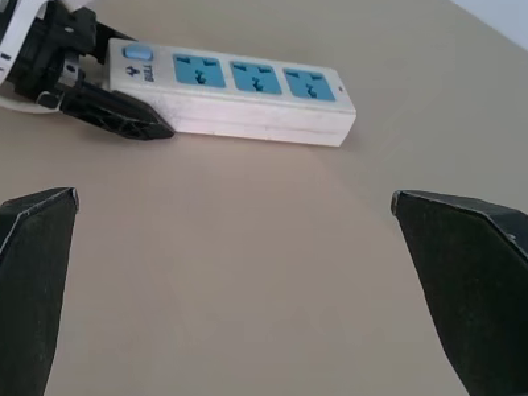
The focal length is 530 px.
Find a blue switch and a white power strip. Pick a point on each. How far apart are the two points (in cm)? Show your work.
Blue switch: at (136, 52), depth ≈ 34.9 cm
White power strip: at (203, 91), depth ≈ 34.2 cm
Gap in the image plane ≈ 5.2 cm
Depth gap = 34.9 − 34.2 = 0.7 cm
Total distance = √(gap in the image plane² + depth gap²) = √(5.2² + 0.7²) = 5.2 cm
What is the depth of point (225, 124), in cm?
36.2
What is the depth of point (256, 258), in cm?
30.5
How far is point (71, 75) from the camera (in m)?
0.30
